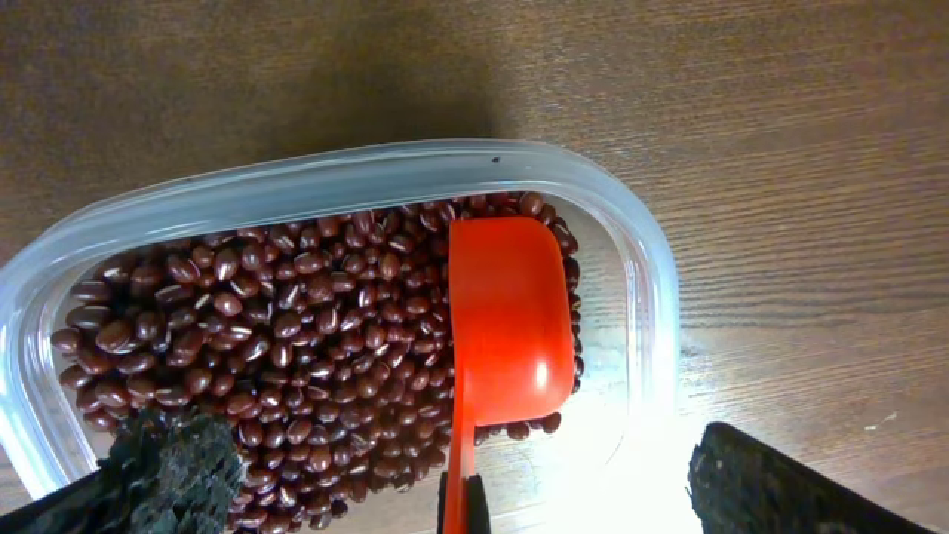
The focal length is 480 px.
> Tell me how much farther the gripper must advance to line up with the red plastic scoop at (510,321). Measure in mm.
approximately 35mm
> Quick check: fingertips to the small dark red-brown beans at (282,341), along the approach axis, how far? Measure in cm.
approximately 3.7cm
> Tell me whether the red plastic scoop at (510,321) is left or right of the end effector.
right
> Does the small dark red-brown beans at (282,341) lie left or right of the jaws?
left
